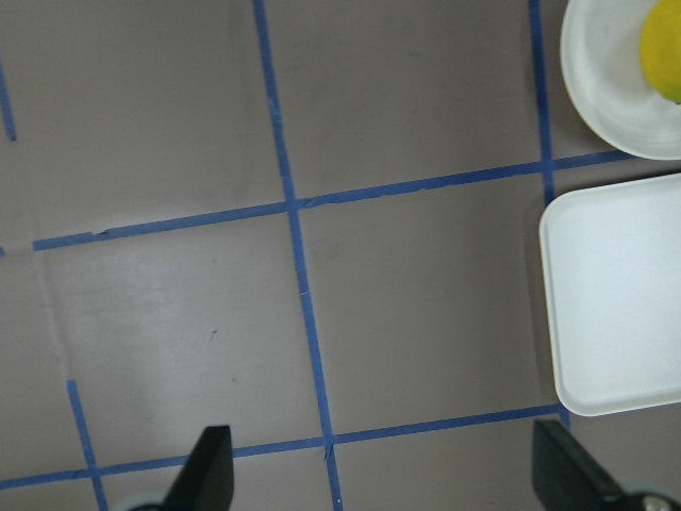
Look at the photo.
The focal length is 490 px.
I need to move sideways to line up with the lemon, and the move is 9.4in right.
The lemon lies ahead of the gripper tips, along the gripper axis, by 10.0in.
According to the wrist camera, the lemon sits relative to the claw's center line at 8.1in up.
